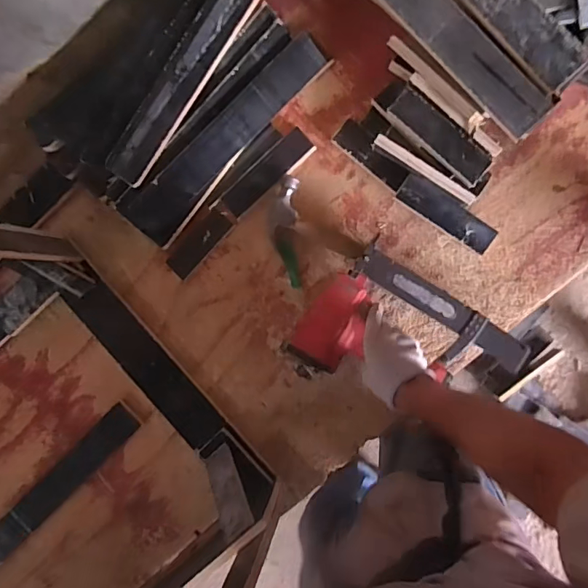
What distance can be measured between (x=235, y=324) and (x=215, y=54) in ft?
1.443

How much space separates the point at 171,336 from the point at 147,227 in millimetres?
197

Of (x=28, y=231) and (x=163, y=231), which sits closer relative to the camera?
(x=28, y=231)

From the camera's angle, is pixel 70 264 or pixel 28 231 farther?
pixel 70 264

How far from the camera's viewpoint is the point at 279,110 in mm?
792

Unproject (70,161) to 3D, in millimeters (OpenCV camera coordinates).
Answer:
(-388, -231, 816)

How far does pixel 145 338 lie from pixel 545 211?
71.4cm

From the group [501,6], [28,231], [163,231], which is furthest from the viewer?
[163,231]

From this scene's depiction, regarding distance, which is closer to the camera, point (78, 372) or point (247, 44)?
point (247, 44)

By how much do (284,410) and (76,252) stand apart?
461 mm

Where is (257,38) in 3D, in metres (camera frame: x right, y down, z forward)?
(-0.057, -0.403, 0.742)

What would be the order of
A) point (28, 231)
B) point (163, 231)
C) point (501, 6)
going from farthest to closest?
point (163, 231) → point (28, 231) → point (501, 6)

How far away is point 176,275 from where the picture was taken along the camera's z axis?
83.3 centimetres

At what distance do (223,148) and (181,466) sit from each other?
563 mm

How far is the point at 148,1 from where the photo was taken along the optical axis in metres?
0.821

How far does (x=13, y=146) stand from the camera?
2.876ft

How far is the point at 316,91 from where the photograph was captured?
0.799 metres

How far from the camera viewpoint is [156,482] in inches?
33.30

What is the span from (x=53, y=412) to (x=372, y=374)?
1.974 feet

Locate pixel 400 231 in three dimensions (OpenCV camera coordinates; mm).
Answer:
(180, -106, 792)

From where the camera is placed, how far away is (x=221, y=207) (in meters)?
0.813

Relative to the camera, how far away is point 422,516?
1.551ft

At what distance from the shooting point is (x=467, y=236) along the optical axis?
0.756 metres
